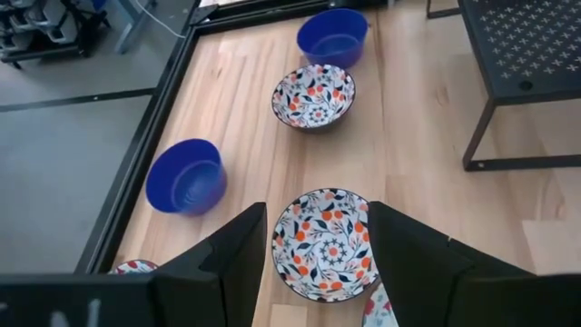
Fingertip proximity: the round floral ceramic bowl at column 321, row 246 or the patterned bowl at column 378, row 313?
patterned bowl
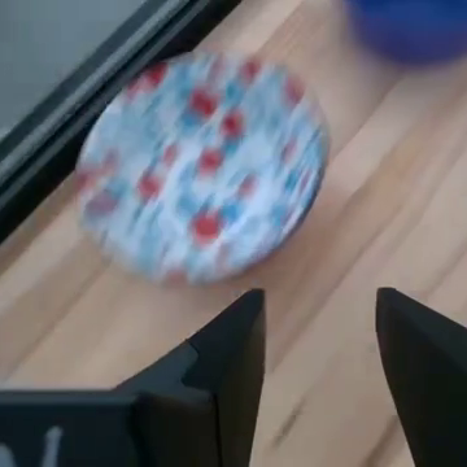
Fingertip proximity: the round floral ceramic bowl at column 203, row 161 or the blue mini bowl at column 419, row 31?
round floral ceramic bowl
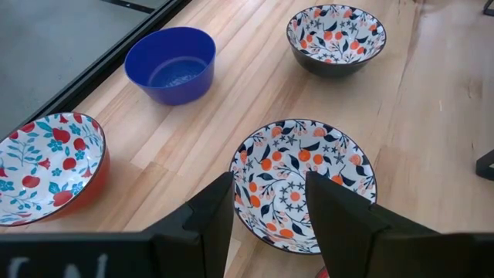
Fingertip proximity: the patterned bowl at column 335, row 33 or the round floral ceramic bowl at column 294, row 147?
round floral ceramic bowl
